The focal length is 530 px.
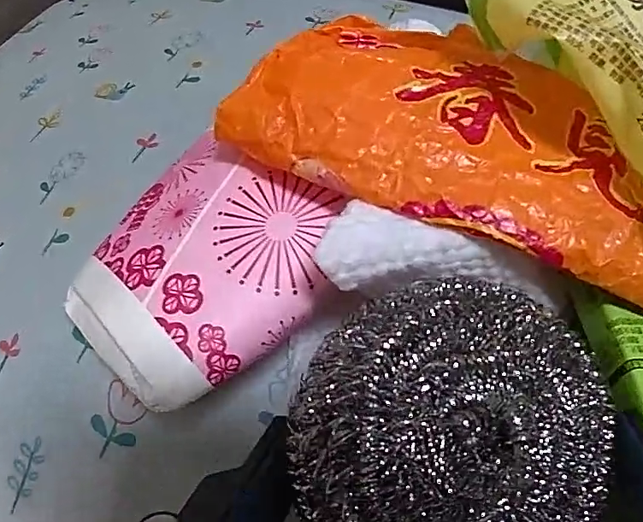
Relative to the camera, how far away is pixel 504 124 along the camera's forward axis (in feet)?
0.398

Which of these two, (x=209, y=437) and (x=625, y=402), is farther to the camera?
(x=209, y=437)

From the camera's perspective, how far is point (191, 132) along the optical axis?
207 millimetres

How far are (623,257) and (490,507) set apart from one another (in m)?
0.066

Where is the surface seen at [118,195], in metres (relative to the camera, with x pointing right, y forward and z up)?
(-0.078, 0.189, 0.025)

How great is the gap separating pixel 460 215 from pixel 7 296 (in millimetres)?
155

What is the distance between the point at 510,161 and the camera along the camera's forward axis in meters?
0.117

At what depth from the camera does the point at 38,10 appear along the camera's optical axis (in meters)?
0.305

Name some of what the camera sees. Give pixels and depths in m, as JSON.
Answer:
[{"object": "steel scourer", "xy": [451, 441], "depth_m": 0.095}]

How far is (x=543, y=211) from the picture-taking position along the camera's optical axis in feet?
0.368

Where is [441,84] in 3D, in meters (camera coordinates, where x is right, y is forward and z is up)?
(0.029, 0.126, 0.045)

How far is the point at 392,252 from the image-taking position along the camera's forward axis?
113 mm

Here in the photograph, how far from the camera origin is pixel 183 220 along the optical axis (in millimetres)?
135

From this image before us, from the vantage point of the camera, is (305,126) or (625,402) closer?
(625,402)

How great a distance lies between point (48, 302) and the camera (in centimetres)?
16.2

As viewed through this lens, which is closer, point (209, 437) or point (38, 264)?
point (209, 437)

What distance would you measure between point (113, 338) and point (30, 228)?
0.301 feet

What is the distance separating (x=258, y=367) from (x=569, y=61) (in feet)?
0.372
